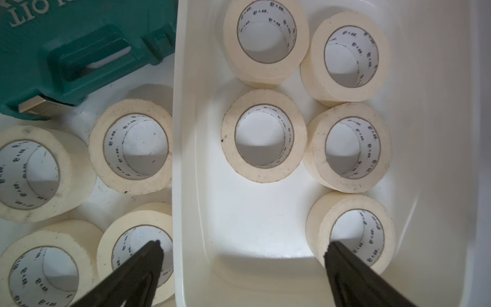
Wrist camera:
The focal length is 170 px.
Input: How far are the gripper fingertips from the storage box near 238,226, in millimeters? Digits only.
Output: 173
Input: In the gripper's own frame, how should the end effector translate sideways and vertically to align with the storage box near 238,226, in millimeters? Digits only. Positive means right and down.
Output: (-8, 122)
